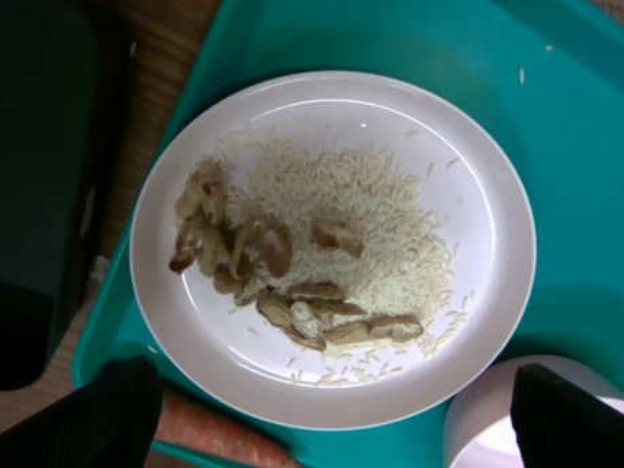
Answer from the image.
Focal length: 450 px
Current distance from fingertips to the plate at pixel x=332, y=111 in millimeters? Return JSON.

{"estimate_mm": 126}

